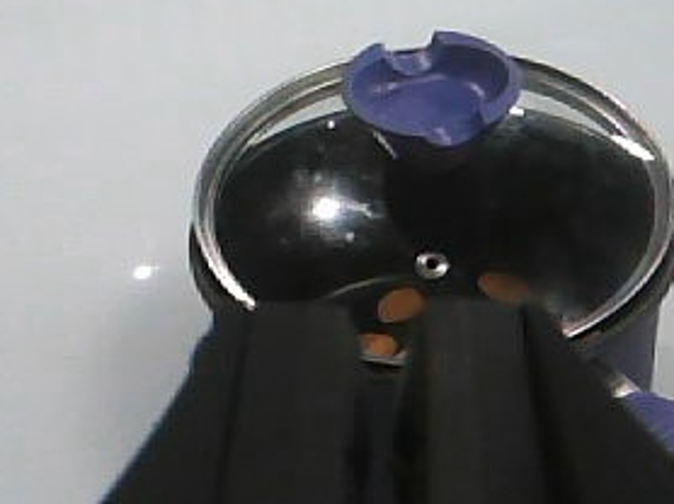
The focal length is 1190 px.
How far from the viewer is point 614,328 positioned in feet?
1.221

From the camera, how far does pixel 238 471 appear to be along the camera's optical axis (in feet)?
0.303

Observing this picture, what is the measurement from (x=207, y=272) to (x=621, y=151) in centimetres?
15.9

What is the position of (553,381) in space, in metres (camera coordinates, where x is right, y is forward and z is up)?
(0.018, 0.101, -0.011)

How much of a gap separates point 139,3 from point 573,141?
0.437 metres

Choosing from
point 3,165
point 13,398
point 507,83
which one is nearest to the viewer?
point 507,83

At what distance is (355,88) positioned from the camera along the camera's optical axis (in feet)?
1.278

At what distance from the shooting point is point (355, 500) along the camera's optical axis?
0.301ft

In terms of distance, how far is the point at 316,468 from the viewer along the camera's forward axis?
3.66 inches

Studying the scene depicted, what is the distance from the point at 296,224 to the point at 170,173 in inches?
8.21

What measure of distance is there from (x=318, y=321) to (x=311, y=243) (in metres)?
0.305

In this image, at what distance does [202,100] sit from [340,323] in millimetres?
583

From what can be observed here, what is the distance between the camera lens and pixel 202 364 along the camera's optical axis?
108 mm

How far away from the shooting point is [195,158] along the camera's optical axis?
24.70 inches

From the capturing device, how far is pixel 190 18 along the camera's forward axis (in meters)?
0.774

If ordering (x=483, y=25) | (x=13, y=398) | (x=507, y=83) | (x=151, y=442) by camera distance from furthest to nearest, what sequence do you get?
(x=483, y=25), (x=13, y=398), (x=507, y=83), (x=151, y=442)

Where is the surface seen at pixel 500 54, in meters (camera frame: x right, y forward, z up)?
(0.055, 0.395, 0.066)

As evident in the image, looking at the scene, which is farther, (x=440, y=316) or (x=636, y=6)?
(x=636, y=6)

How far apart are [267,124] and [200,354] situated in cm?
35.6

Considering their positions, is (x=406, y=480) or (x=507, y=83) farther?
(x=507, y=83)

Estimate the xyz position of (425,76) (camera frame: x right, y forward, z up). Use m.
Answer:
(0.030, 0.404, 0.060)

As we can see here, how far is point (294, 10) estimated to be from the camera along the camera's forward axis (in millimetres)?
772
